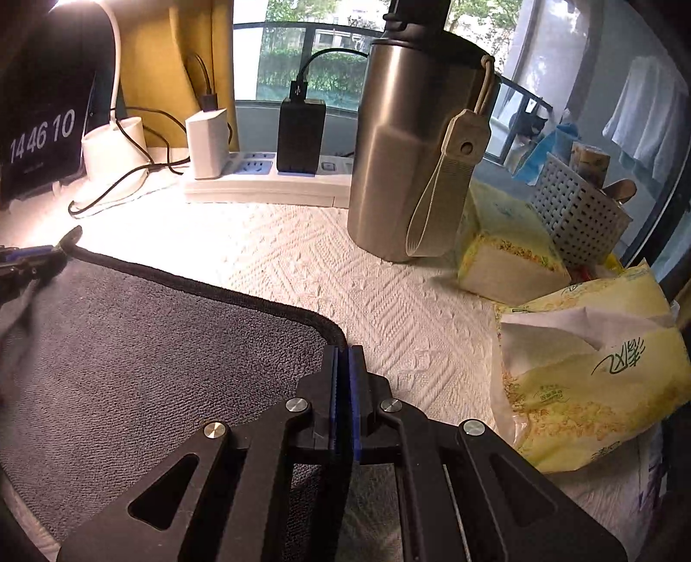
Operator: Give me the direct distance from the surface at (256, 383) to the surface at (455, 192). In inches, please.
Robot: Approx. 6.0 inches
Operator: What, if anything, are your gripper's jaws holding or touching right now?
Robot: My gripper appears to be pinching the black-trimmed edge of the dark grey cloth.
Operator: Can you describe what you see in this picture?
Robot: I see a table by a window with a white textured covering, holding a dark grey cloth, a metal bottle, a power strip with plugs in it, a lamp, a digital clock display and yellow tissue packs, with my gripper in the foreground.
